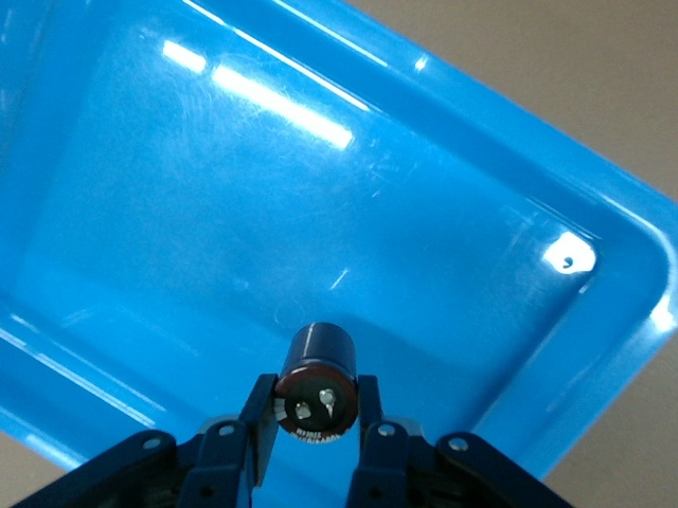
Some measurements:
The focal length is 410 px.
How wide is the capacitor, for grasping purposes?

I'd say 0.029 meters.

